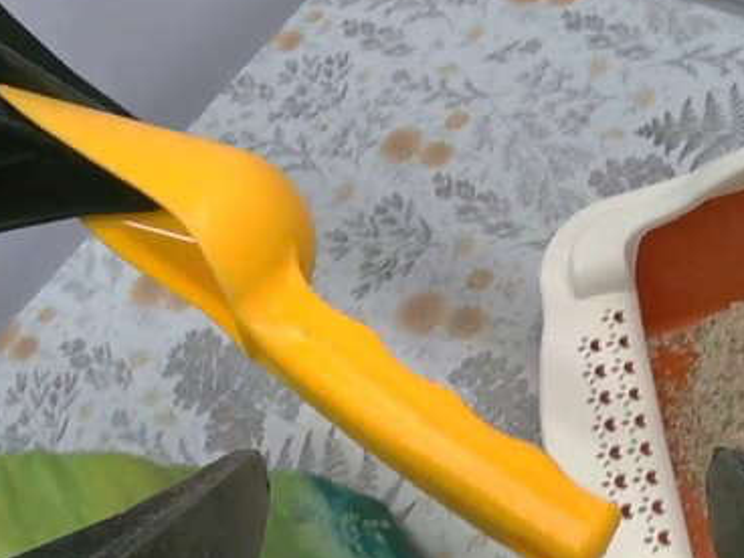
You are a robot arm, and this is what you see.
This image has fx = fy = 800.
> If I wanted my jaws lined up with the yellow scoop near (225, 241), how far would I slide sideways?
left: 70mm
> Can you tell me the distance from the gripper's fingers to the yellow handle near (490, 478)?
approximately 52mm
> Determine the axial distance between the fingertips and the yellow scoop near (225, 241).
approximately 79mm
